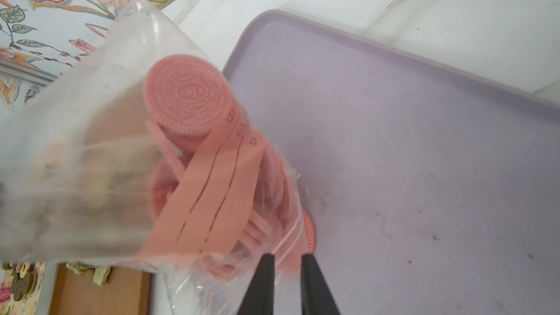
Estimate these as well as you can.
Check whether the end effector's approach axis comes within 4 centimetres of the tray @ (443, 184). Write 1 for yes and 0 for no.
0

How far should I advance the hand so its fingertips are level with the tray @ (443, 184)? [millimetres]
48 millimetres in the pointing direction.

